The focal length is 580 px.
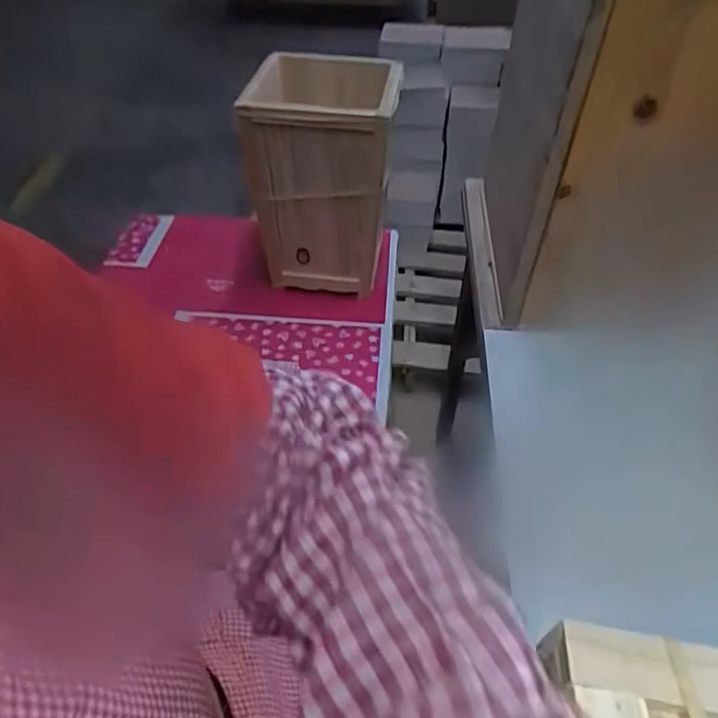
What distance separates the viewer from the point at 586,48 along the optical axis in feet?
1.592

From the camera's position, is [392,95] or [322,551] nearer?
[322,551]

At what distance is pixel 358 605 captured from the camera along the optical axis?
0.188 metres

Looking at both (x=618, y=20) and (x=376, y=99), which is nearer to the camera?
(x=618, y=20)

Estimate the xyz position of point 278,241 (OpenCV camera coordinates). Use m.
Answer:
(-0.156, -0.228, 1.115)

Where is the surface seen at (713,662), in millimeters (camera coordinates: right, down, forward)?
(132, 113, 214)

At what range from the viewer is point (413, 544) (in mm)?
202

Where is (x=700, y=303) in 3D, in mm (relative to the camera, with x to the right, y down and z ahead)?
(390, -64, 660)

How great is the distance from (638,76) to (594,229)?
0.513 feet

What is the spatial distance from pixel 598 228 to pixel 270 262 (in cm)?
67.6

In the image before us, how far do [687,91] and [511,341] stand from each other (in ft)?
1.023

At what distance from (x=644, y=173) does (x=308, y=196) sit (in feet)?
2.008

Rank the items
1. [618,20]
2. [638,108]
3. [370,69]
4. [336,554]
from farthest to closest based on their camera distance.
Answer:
[370,69]
[638,108]
[618,20]
[336,554]

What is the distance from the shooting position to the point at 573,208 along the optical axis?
59.4cm

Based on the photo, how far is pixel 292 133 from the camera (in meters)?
0.928

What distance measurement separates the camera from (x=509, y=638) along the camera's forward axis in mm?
169

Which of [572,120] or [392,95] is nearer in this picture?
[572,120]

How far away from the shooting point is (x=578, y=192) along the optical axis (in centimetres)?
57.9

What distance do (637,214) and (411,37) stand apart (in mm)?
1581

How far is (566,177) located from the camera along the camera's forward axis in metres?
0.563

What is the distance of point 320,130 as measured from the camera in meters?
0.897

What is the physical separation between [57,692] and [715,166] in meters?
0.635

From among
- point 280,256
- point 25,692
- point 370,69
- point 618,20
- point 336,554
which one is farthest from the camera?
point 280,256
